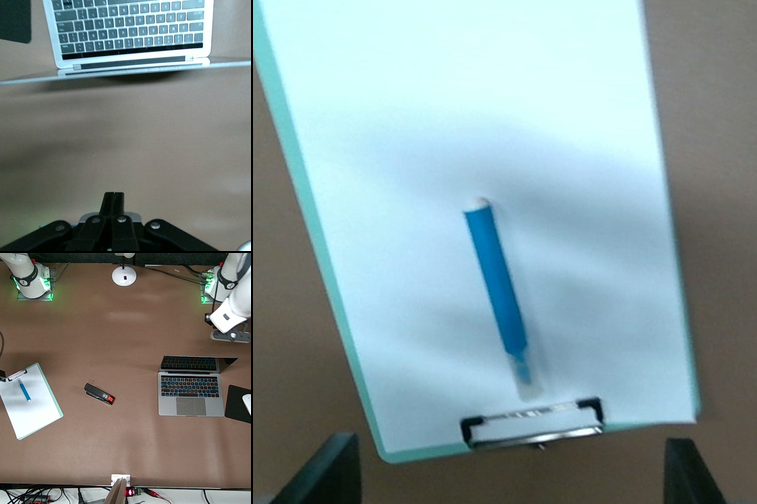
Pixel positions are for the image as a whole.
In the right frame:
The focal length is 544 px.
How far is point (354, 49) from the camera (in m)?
0.310
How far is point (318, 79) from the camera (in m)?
0.315
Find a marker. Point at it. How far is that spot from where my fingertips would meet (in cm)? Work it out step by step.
Where the fingertips would meet: at (517, 453), depth ≈ 16.4 cm
Marker: at (497, 287), depth ≈ 32.8 cm
Ahead = object depth − fingertip depth = 32.8 − 16.4 = 16.4 cm
Right of the fingertips ≈ -2.3 cm
Down from the fingertips ≈ -4.1 cm
Distance = √(ahead² + right² + down²) = √(16.4² + (-2.3)² + (-4.1)²) = 17.1 cm
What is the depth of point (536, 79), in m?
0.309
